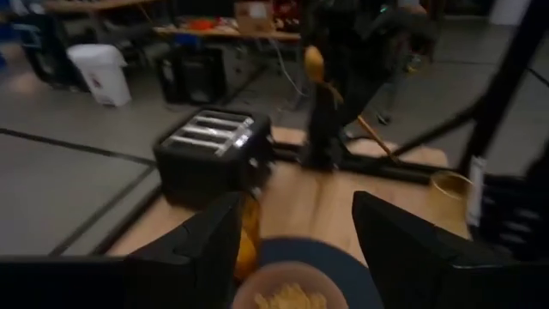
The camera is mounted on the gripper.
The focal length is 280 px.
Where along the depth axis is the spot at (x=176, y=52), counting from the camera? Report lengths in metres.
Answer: 3.170
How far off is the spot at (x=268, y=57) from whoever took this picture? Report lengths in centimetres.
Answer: 412.8
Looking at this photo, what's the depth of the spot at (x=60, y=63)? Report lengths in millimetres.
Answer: 3440
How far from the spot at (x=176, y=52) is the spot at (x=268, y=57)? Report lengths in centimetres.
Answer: 143.0
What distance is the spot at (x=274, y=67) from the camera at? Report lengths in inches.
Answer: 164.2
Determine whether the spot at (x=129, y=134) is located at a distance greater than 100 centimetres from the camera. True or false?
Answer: True
